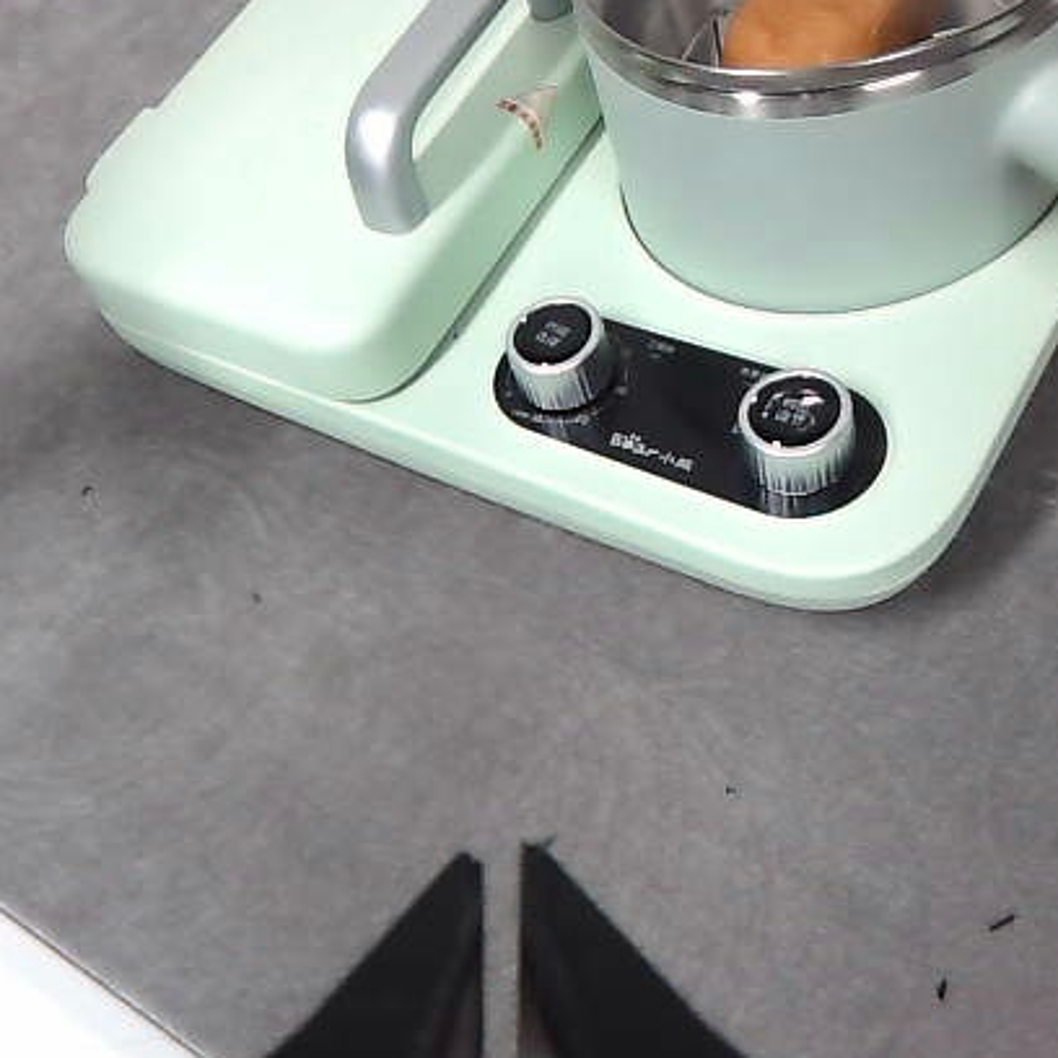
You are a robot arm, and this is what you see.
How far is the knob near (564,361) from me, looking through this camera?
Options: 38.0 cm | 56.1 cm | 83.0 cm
38.0 cm
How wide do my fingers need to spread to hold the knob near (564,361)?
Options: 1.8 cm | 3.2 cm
3.2 cm
